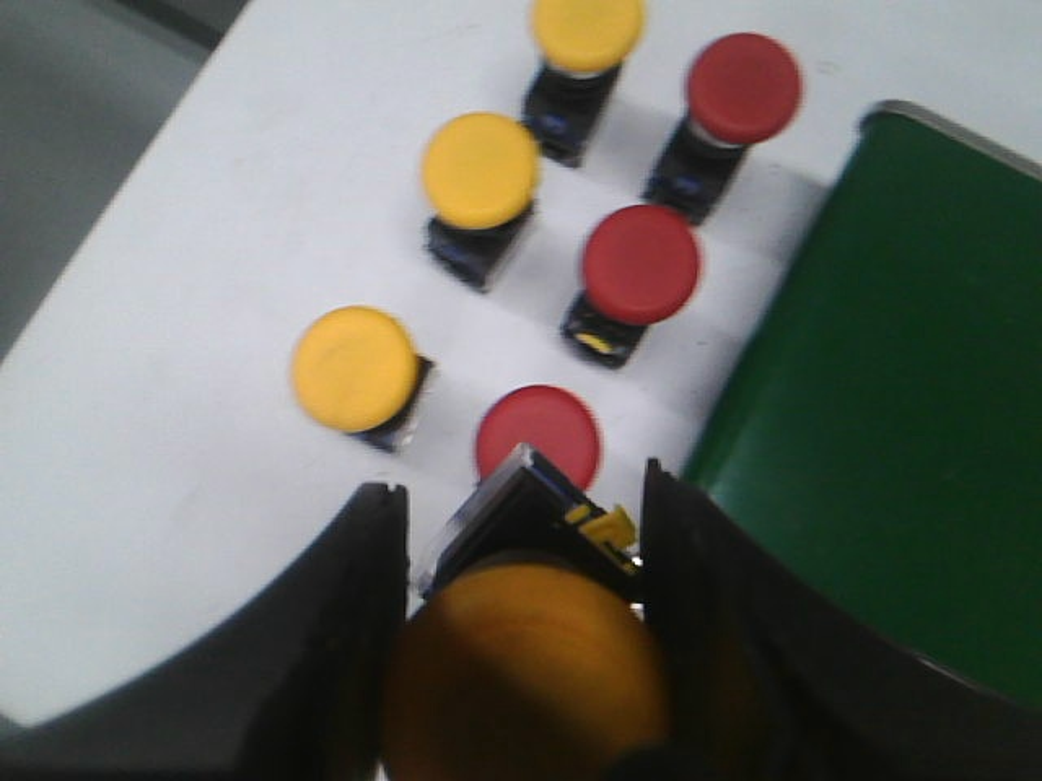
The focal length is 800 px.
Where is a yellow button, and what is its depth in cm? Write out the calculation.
Location: (482, 158)
Endpoints: (422, 170), (538, 170)
Apparent size = 538 − 422 = 116 px
True size ≈ 3.7 cm
Distance = focal length × true size ÷ apparent size = 800 × 3.7 ÷ 116 = 25.5 cm
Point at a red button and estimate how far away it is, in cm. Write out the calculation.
Location: (743, 82)
Endpoints: (687, 88), (800, 88)
Apparent size = 800 − 687 = 113 px
True size ≈ 3.6 cm
Distance = focal length × true size ÷ apparent size = 800 × 3.6 ÷ 113 = 25.5 cm
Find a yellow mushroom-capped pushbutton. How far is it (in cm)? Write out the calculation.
Location: (583, 36)
Endpoints: (534, 36), (639, 36)
Apparent size = 639 − 534 = 105 px
True size ≈ 3.4 cm
Distance = focal length × true size ÷ apparent size = 800 × 3.4 ÷ 105 = 25.9 cm
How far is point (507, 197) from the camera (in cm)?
25.3
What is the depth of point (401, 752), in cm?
9.1
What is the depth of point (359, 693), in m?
0.083
